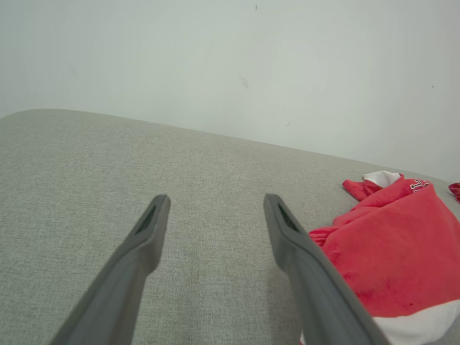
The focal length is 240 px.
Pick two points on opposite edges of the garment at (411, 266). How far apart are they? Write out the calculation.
True size ≈ 19.5 cm
Endpoints: (349, 181), (452, 322)
Apparent size = √((452 − 349)² + (322 − 181)²) = 175 px
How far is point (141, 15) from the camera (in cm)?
51.6
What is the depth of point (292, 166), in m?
0.366
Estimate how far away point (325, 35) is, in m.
0.554
